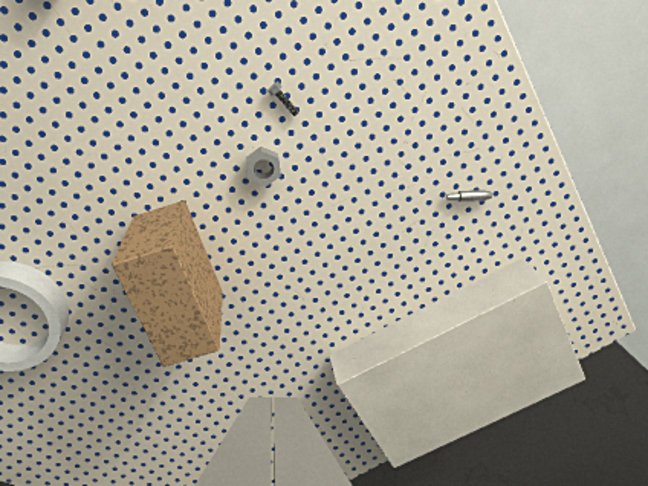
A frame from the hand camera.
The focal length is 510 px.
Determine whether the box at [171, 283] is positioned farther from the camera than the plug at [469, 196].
no
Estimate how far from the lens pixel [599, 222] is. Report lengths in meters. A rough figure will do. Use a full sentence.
From the viewpoint of this photo, pixel [599, 222] is 1.40 m away.
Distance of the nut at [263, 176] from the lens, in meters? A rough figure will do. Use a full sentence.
Measured from the camera, the nut at [263, 176] is 0.40 m away.
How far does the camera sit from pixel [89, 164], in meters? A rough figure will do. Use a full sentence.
The camera is separated from pixel [89, 164] by 0.39 m.
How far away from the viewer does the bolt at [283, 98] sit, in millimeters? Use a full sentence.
Looking through the camera, the bolt at [283, 98] is about 379 mm away.
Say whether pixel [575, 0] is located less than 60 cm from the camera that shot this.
no
